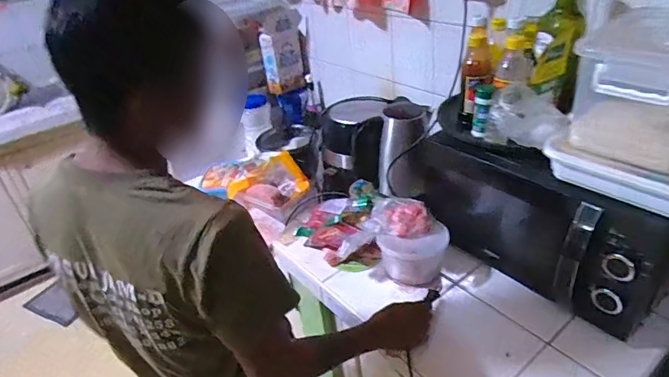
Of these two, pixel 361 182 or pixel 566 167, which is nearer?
pixel 566 167

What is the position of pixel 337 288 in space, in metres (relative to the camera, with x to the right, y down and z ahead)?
(0.007, 0.220, 0.966)

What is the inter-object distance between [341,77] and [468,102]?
2.805 feet

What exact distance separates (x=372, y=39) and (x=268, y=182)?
57.1 cm

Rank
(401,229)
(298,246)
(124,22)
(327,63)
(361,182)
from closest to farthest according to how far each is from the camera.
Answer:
1. (124,22)
2. (401,229)
3. (298,246)
4. (361,182)
5. (327,63)

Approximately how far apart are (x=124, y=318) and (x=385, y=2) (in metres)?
1.059

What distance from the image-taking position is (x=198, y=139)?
72.0 centimetres

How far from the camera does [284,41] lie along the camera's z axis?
165.4cm

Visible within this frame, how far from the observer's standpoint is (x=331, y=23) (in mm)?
1561

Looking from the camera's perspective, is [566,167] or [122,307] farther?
[566,167]

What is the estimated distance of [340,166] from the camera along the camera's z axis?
4.684 ft

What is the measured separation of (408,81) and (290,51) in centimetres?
54.1

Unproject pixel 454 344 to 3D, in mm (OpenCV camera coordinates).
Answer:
(216, 281, 793)

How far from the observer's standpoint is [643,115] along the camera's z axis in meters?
0.655

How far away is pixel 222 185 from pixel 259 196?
0.260m

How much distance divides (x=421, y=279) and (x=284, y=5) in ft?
3.771

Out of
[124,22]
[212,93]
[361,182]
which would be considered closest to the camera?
[124,22]

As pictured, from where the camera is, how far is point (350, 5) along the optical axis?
135.1cm

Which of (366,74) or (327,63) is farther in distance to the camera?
(327,63)

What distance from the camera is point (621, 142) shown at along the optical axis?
67.9 centimetres

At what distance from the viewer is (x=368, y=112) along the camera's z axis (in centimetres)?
142.8

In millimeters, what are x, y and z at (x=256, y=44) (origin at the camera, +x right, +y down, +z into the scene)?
(-292, -543, 1660)

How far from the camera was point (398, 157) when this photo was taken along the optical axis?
111.7 centimetres
